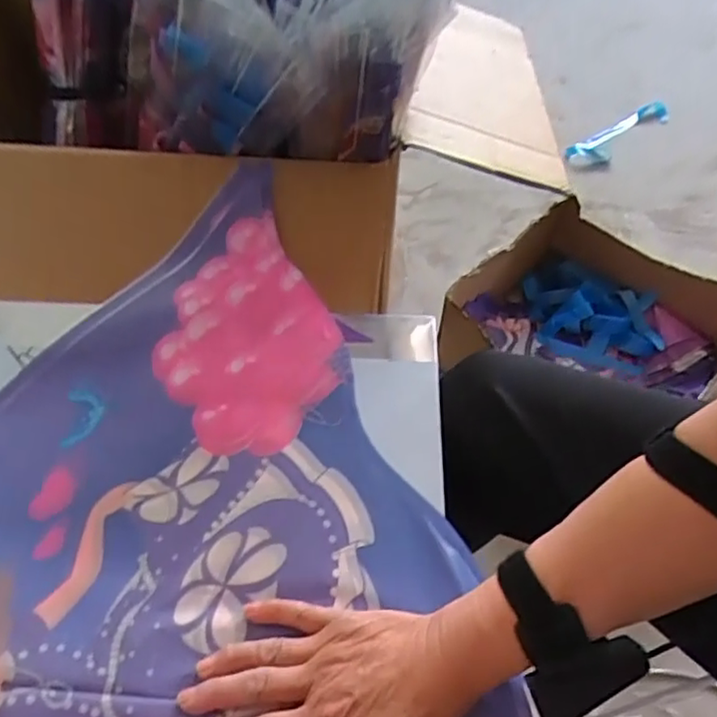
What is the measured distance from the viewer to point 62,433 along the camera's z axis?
0.50 m

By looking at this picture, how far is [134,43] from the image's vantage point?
1.969 ft

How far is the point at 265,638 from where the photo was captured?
408mm

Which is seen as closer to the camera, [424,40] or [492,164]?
[424,40]

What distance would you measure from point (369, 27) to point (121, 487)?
400 mm

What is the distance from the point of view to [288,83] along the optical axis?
1.776 feet

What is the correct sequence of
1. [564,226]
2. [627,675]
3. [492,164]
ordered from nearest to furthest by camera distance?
[627,675] → [492,164] → [564,226]

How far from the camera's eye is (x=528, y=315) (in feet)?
3.71

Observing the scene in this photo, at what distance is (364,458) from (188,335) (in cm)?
19.2

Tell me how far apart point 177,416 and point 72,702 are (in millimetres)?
211

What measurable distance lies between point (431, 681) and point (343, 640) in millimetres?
61

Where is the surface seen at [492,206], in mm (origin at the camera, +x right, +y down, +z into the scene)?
(280, -317, 1310)

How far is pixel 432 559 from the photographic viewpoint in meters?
0.45

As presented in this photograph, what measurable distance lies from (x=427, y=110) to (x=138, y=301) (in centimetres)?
36.6

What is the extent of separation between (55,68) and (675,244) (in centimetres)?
112.9

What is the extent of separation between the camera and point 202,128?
61.5 centimetres

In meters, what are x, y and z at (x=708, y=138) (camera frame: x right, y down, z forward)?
(0.776, -0.489, 1.397)

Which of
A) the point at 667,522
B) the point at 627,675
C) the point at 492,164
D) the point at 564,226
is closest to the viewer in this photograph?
the point at 667,522

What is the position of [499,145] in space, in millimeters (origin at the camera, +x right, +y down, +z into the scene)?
(158, -240, 708)

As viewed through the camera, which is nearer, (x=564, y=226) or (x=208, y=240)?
(x=208, y=240)

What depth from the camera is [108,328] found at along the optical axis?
1.809 ft

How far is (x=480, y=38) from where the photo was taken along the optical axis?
846 millimetres

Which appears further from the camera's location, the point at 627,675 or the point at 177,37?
the point at 177,37
